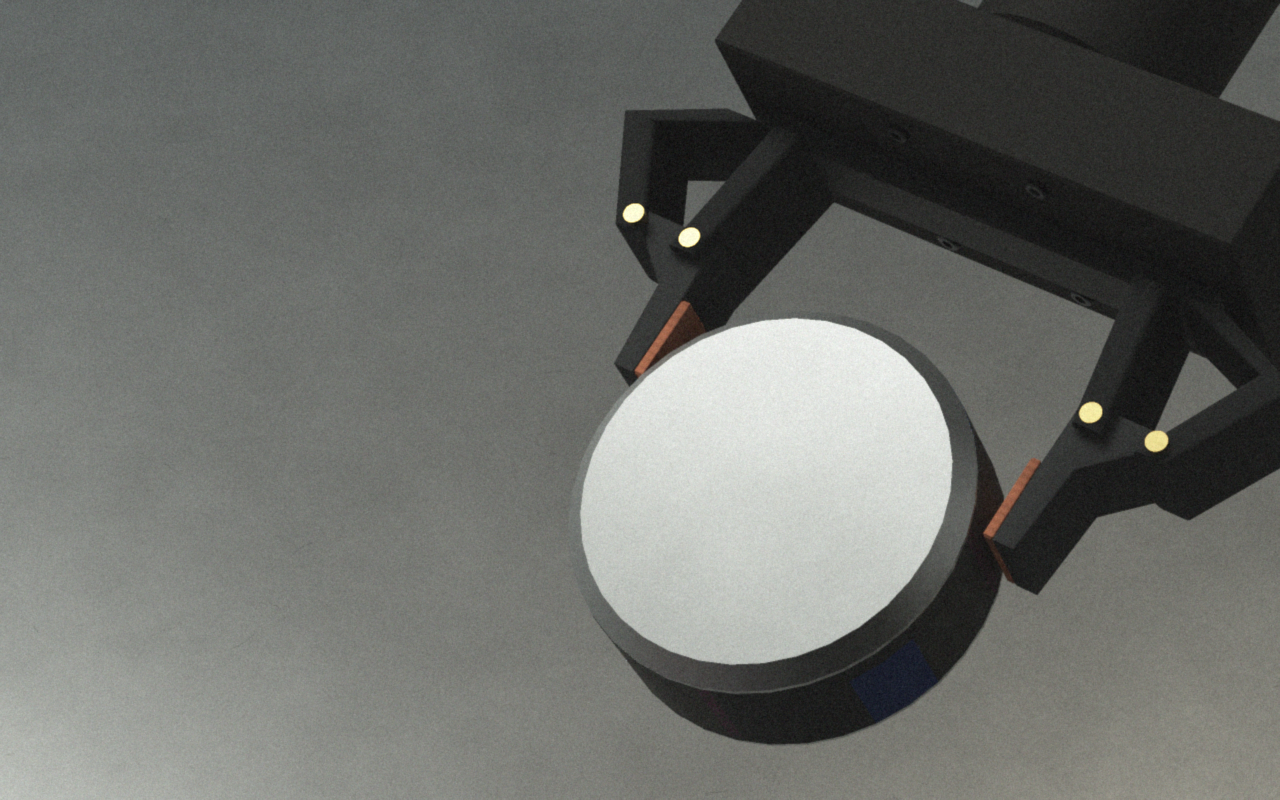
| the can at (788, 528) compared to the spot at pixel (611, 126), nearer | the can at (788, 528) |
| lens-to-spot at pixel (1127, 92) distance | 0.701 m |
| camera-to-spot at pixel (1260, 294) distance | 0.696 m |
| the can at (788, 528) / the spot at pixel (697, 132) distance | 0.107 m |
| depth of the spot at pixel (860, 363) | 0.704 m |
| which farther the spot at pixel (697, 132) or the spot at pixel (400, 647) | the spot at pixel (400, 647) |
